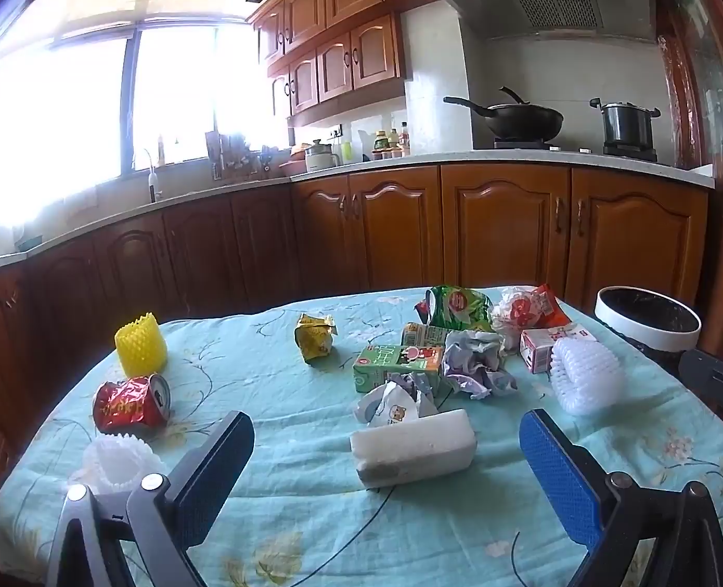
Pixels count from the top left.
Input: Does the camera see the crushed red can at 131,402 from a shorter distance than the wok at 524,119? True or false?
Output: True
